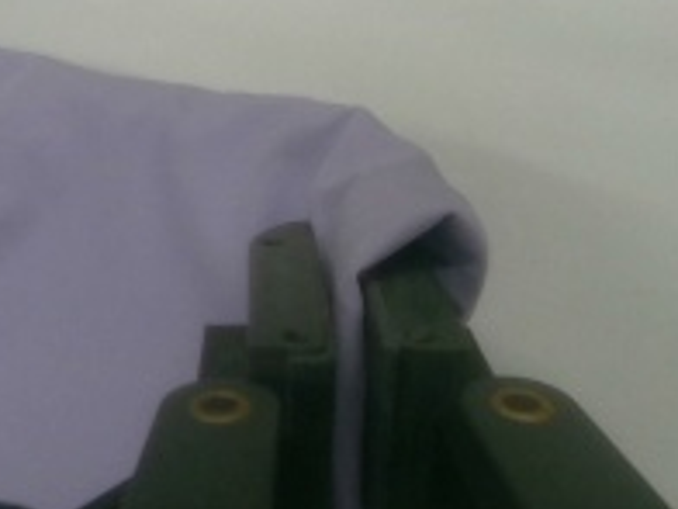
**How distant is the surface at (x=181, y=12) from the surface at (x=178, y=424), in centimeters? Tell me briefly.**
From the surface at (x=178, y=424) to the surface at (x=181, y=12) it is 16.3 cm.

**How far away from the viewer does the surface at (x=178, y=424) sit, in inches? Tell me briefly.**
The range from the camera to the surface at (x=178, y=424) is 2.7 in.

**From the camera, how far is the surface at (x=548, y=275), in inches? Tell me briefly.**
The distance from the camera to the surface at (x=548, y=275) is 6.3 in.

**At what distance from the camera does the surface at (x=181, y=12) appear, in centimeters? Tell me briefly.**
The camera is separated from the surface at (x=181, y=12) by 20.5 cm.

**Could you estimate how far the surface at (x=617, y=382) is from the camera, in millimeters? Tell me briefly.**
The range from the camera to the surface at (x=617, y=382) is 150 mm.

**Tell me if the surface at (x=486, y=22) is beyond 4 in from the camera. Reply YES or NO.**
YES

